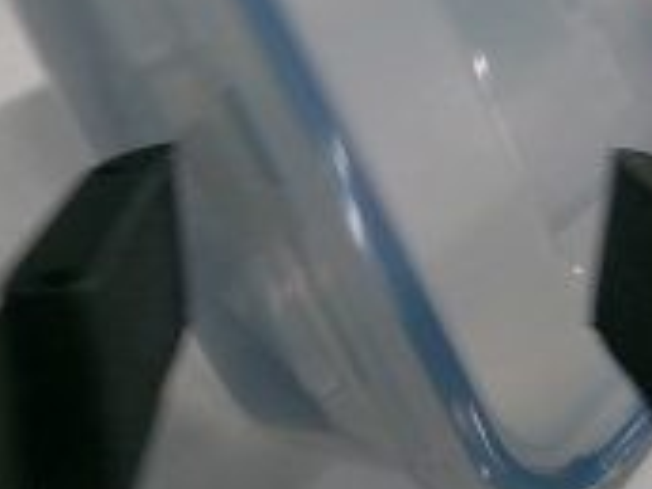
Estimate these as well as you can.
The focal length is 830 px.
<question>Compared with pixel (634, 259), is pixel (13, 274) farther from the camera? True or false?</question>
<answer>false</answer>
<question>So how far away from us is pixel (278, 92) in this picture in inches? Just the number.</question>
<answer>4.3</answer>
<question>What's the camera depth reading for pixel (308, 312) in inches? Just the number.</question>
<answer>4.7</answer>
